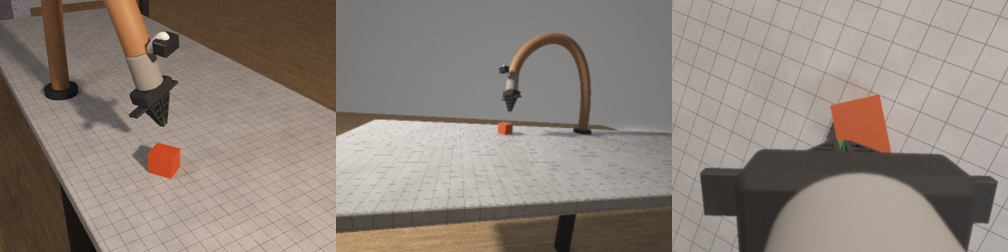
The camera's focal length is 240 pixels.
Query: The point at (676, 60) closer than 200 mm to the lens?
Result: nope
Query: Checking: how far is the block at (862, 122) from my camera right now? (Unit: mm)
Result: 209
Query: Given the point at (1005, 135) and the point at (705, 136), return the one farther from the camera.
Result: point at (705, 136)
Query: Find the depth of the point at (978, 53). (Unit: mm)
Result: 231
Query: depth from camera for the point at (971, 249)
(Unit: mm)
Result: 244
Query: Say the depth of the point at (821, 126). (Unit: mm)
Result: 261
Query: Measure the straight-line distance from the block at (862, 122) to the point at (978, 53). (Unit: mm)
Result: 128
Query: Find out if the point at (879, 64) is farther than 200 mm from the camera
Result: yep
